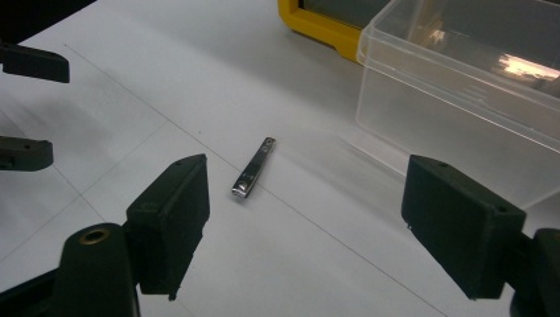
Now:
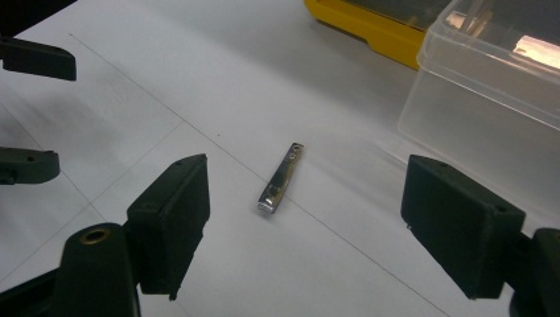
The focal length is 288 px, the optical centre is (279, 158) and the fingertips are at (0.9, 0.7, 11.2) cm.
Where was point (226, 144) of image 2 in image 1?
[206, 140]
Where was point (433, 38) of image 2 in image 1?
[370, 40]
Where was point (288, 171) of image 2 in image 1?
[262, 162]
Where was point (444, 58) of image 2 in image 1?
[380, 57]
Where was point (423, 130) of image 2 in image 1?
[379, 123]
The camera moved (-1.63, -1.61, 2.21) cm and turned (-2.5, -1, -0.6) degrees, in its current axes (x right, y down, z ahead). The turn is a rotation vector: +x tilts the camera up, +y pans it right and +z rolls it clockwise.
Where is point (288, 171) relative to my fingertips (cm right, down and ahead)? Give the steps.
In image 1: (262, 162)
Lens distortion: small
Corrected for the turn = (262, 162) rotated by (2.5, 1, 0.6) degrees = (267, 149)
Shift in y = 149 - 171 = -22 px
Pixels from centre = 149 - 158 = -9 px
Depth = (focal length * move down - pixels from centre * move ahead) / shift = (288 * (-1.61) - (-9) * 2.21) / (-22) = (-463.68 - (-19.89)) / (-22) = -443.79 / (-22) = 20.2 cm
Right of the camera = (x - centre x) * depth / focal length = (288 - 279) * 20.2 / 288 = 0.6 cm
Down from the camera = (y - centre y) * depth / focal length = (171 - 158) * 20.2 / 288 = 0.9 cm
From the fingertips = (right, down, depth) - fingertips = (0.6, 0.9, 20.2) - (0.9, 0.7, 11.2) = (-0.3, 0.2, 9.0) cm
Between the fingers? no
